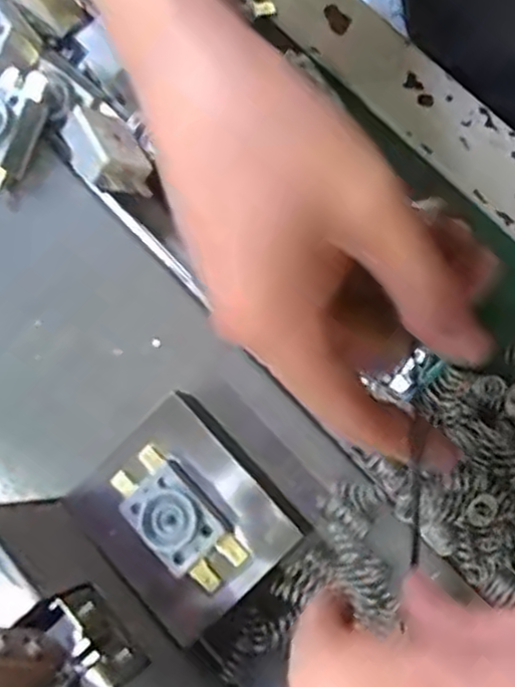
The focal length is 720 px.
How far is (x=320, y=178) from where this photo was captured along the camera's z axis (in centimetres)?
18.8

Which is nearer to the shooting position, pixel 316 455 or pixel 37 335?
pixel 316 455

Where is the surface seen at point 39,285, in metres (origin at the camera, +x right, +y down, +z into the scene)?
(-0.101, -0.027, 0.354)

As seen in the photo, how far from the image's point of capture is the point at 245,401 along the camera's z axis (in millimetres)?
315

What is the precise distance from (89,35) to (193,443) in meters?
0.210

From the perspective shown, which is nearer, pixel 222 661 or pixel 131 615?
pixel 131 615

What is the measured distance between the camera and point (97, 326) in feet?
1.126

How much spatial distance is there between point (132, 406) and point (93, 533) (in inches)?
2.29

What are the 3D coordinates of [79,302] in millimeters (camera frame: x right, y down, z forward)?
(-81, -19, 348)

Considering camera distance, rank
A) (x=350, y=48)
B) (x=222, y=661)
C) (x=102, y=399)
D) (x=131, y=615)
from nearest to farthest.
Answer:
1. (x=131, y=615)
2. (x=222, y=661)
3. (x=102, y=399)
4. (x=350, y=48)

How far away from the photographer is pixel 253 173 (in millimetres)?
188

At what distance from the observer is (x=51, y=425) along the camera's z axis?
0.339m

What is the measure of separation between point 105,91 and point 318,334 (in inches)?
9.49

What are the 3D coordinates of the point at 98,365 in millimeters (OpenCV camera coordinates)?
(-71, 10, 338)

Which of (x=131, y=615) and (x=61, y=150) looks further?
(x=61, y=150)

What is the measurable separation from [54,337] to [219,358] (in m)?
0.080

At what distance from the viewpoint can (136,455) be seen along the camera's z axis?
0.989ft

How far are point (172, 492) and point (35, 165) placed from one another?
17.9 centimetres

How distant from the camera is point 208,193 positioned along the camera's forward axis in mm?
198

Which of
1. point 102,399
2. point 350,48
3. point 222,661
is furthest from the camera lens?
point 350,48

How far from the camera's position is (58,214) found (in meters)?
0.360

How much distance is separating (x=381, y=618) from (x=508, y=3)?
26.3 cm

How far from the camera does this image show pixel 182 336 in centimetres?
33.2
